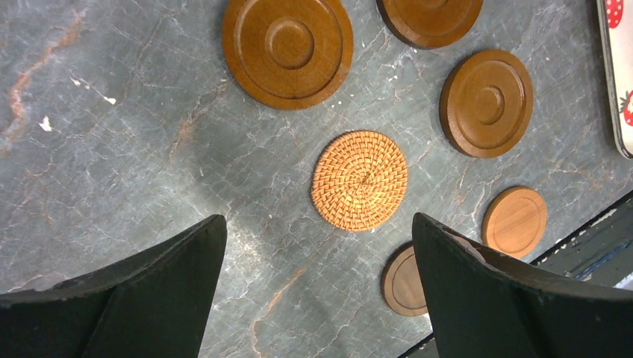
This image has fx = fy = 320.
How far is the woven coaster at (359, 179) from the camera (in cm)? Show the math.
True size ≈ 9.8 cm
Edge pixels: (341, 228), (379, 133)
Size in the image = √((379 - 341)² + (228 - 133)²) = 102 px
Distance = focal length · true size / size in the image = 320 · 9.8 / 102 = 30.7 cm
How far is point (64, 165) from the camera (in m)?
0.245
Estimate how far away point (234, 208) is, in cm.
28.7
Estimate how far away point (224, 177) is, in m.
0.280
